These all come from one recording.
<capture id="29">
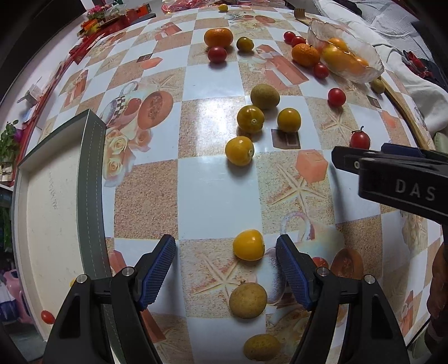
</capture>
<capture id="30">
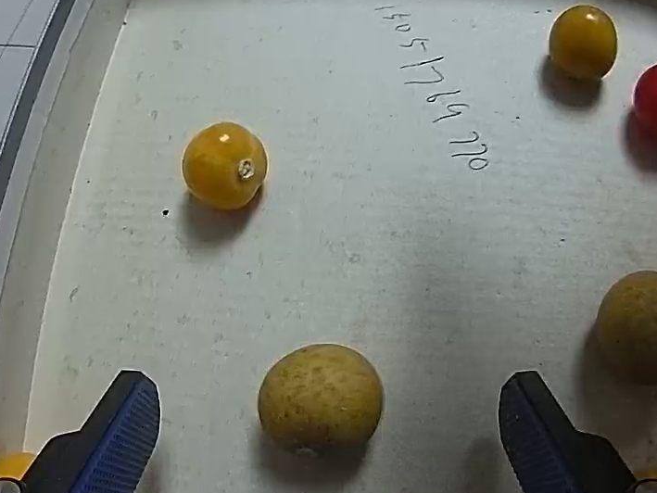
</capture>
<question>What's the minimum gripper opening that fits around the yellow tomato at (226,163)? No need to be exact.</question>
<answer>2 cm.</answer>
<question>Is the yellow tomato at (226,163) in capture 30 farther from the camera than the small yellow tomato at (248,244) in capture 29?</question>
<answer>Yes.</answer>
